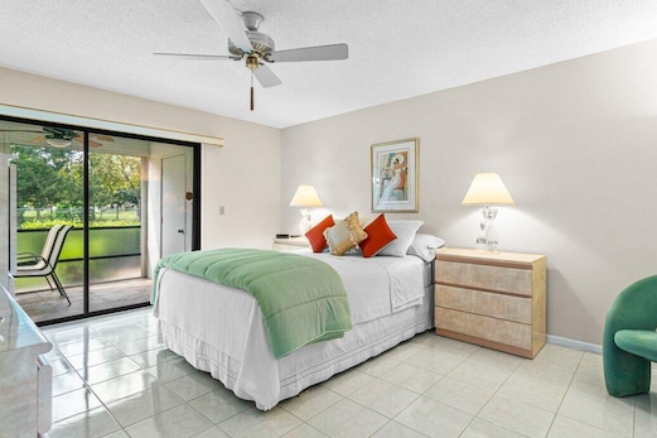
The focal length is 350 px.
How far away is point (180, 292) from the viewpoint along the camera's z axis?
9.14 feet

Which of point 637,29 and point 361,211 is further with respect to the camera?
point 361,211

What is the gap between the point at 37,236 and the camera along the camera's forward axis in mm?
3848

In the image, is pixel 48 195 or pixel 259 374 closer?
pixel 259 374

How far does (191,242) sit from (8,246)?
2.49 m

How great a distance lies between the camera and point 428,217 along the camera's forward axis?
390cm

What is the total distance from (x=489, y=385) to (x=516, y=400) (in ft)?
0.69

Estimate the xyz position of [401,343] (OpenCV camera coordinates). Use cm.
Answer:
(67, 113, 317)

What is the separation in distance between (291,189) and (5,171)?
3.56 meters

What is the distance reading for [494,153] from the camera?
3366 millimetres

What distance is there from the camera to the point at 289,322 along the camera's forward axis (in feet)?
6.85

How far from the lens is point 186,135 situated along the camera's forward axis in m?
4.42

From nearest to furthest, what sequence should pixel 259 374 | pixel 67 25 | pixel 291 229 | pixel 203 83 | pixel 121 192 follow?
pixel 259 374
pixel 67 25
pixel 203 83
pixel 121 192
pixel 291 229

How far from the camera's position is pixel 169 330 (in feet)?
9.72

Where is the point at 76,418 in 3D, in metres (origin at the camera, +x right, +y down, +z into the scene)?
(-1.43, 1.14, 2.10)

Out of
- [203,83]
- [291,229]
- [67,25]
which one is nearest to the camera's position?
[67,25]

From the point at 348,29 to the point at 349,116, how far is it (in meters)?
2.18

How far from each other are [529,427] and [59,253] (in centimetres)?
456

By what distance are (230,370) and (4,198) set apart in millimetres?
1762

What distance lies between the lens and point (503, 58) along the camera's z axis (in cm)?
291

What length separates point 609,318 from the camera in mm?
2239

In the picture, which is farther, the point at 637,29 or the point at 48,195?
the point at 48,195

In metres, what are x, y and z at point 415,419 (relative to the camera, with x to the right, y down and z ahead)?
(0.50, 1.15, 2.01)
